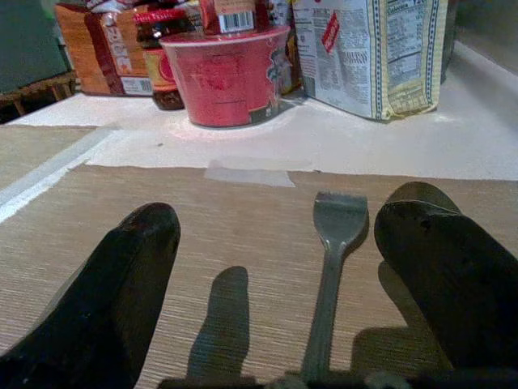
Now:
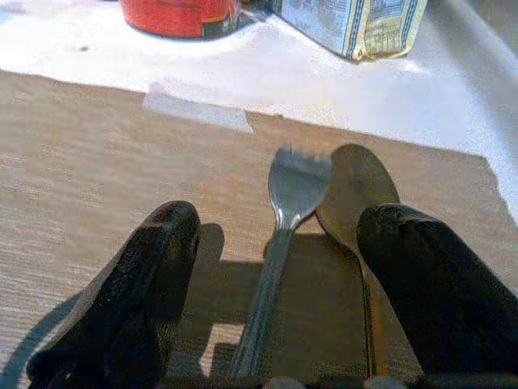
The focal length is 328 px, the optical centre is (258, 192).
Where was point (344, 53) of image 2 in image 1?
[373, 116]
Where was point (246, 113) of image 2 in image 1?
[288, 172]
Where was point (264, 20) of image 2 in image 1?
[302, 104]
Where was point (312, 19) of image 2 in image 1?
[341, 95]
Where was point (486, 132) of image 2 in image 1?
out of view
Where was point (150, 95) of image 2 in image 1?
[209, 169]
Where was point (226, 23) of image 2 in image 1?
[268, 110]
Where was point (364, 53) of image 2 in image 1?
[392, 113]
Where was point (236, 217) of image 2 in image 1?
[283, 251]
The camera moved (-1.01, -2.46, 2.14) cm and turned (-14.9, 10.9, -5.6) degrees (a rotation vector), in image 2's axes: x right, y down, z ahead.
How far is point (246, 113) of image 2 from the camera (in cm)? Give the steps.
Match in image 1: (288, 172)
Lens distortion: small
Corrected for the turn = (288, 172) rotated by (14.9, -10.9, 5.6) degrees = (231, 83)
Shift in y = 83 - 113 = -30 px
Pixels from centre = 83 - 192 = -109 px
Depth = (focal length * move down - pixels from centre * move ahead) / shift = (328 * (-2.46) - (-109) * 2.14) / (-30) = (-806.88 - (-233.26)) / (-30) = -573.62 / (-30) = 19.1 cm
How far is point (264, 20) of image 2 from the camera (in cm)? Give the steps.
Match in image 1: (302, 104)
Lens distortion: small
Corrected for the turn = (302, 104) rotated by (14.9, -10.9, 5.6) degrees = (254, 7)
Shift in y = 7 - 20 = -13 px
Pixels from centre = 7 - 192 = -185 px
Depth = (focal length * move down - pixels from centre * move ahead) / shift = (328 * (-2.46) - (-185) * 2.14) / (-13) = (-806.88 - (-395.9)) / (-13) = -410.98 / (-13) = 31.6 cm
